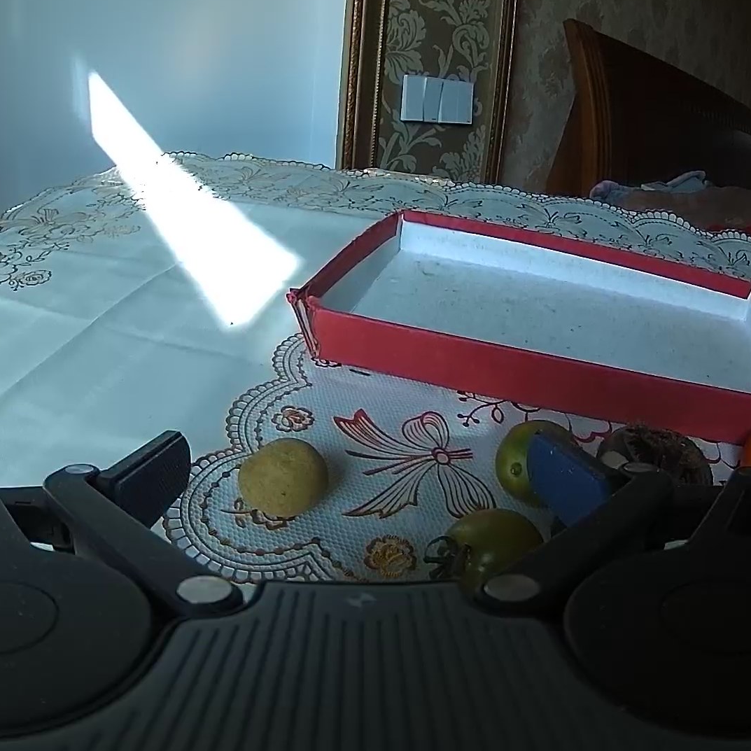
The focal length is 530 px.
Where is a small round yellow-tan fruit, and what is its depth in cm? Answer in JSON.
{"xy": [281, 480], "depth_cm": 16.6}
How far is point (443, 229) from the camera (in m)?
0.41
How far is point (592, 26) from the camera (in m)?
1.17
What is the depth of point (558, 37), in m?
1.12
